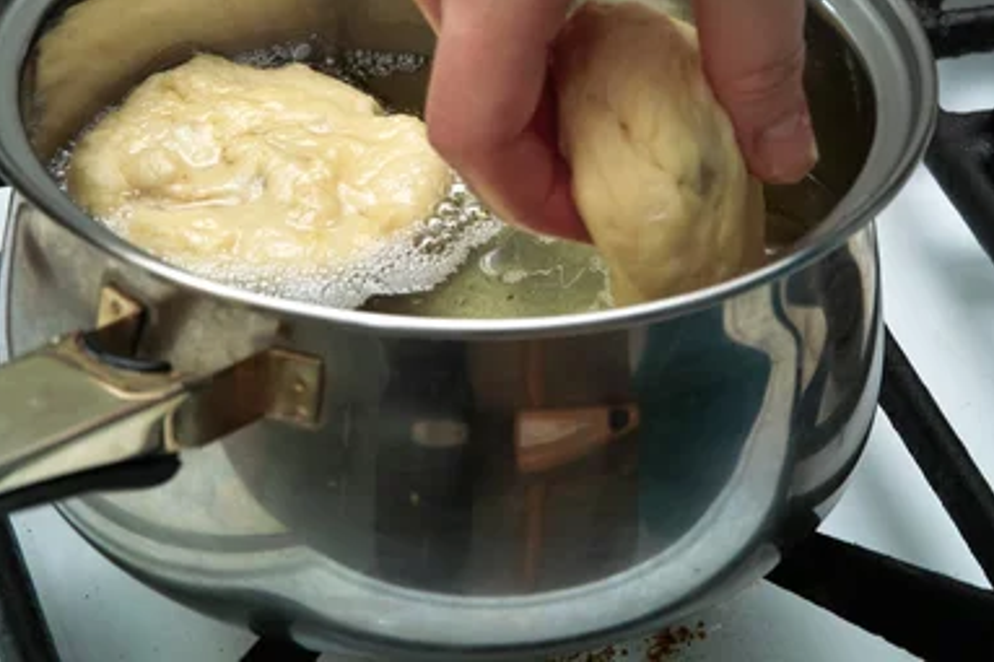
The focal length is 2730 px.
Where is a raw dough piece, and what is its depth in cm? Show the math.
Pixel: (255, 170)
Opposite edges: (71, 159), (450, 180)
Size in pixels = sqrt((450 - 71)**2 + (180 - 159)**2) = 380 px
Physical size ~ 7.9 cm
Depth = focal length * physical size / size in pixels = 2730 * 7.9 / 380 = 56.8 cm
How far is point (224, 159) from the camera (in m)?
0.570
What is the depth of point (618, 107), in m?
0.490
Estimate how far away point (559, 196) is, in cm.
50.4
